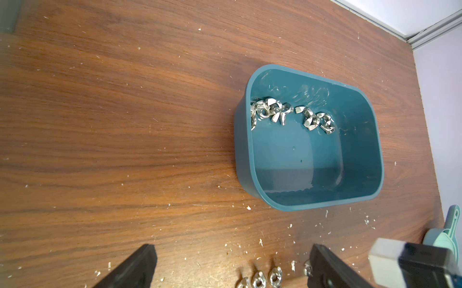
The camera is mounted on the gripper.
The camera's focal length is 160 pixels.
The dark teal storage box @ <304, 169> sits 22.5 cm from the gripper's fingertips.
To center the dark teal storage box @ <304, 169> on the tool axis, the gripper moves 12.6 cm to the right and 5.7 cm down.
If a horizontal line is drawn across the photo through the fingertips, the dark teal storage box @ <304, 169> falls above it.
